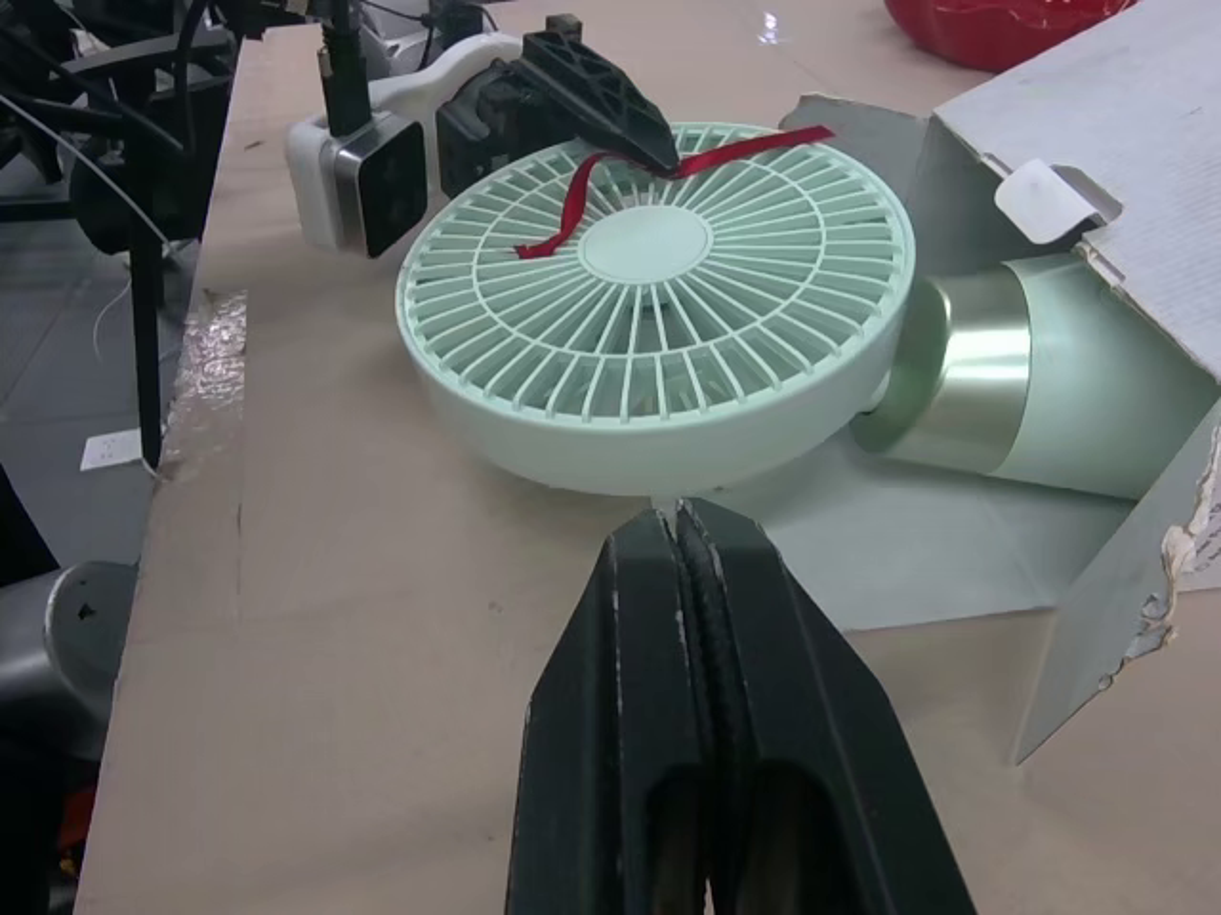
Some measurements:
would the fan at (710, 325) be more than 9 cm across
yep
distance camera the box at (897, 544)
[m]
about 0.225 m
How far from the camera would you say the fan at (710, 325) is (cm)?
about 18.4 cm
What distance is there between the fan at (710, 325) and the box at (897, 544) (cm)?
about 9.4 cm
